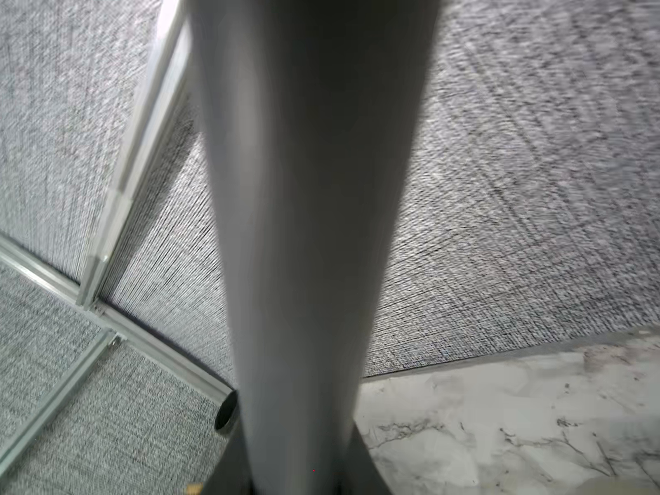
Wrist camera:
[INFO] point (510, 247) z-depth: 11.3 in
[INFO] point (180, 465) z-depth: 26.2 in
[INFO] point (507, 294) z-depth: 12.9 in
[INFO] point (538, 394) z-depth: 13.0 in
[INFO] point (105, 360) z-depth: 24.9 in
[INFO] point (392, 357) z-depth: 18.0 in
